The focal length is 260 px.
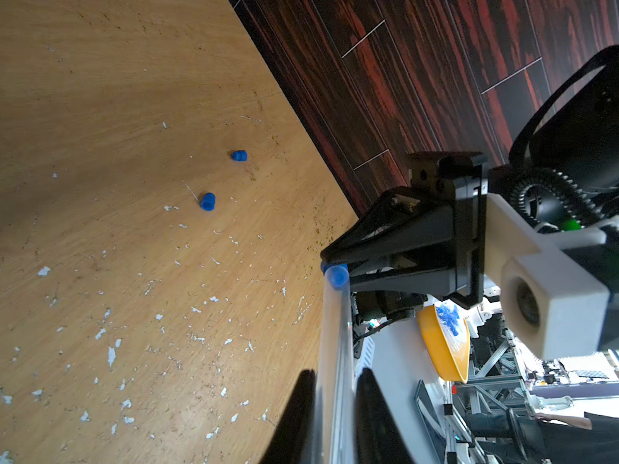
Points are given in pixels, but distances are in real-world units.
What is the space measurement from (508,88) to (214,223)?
0.623 m

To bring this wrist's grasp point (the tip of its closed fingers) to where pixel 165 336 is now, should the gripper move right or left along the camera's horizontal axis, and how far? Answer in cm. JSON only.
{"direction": "left", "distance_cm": 15.2}

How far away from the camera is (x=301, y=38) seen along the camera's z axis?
0.605 meters

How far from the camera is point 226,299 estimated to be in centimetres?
33.9

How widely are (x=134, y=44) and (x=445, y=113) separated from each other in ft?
1.897

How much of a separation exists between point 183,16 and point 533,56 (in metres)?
0.645

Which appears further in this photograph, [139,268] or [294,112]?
[294,112]

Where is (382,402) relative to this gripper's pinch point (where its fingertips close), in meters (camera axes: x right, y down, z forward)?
(0.014, -0.004, -0.018)

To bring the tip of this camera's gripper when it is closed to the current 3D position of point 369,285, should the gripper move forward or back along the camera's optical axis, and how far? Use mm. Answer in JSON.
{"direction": "forward", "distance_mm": 65}

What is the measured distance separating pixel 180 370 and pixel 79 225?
157mm

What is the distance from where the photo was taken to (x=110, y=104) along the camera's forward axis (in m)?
0.312

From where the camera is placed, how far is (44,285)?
22.2 centimetres

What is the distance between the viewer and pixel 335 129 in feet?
2.230

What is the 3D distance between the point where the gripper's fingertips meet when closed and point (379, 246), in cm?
8.2

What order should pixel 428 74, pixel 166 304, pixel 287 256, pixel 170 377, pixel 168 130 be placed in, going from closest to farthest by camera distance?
pixel 170 377
pixel 166 304
pixel 168 130
pixel 287 256
pixel 428 74

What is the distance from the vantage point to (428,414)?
2.060 feet

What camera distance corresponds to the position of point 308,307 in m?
0.455

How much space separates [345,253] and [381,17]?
58.7cm

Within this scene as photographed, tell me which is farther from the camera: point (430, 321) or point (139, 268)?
point (430, 321)

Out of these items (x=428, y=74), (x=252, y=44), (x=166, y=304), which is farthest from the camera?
(x=252, y=44)

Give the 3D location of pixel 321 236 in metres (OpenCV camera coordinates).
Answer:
(0.029, 0.009, 0.565)

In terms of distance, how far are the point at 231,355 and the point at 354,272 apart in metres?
0.228

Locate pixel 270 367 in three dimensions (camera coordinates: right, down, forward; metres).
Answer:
(-0.051, 0.171, 0.355)

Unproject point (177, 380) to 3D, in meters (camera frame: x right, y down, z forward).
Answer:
(-0.129, 0.138, 0.268)

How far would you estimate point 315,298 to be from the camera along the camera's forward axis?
478 millimetres

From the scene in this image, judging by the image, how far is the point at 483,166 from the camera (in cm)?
14.6

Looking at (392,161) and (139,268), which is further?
(392,161)
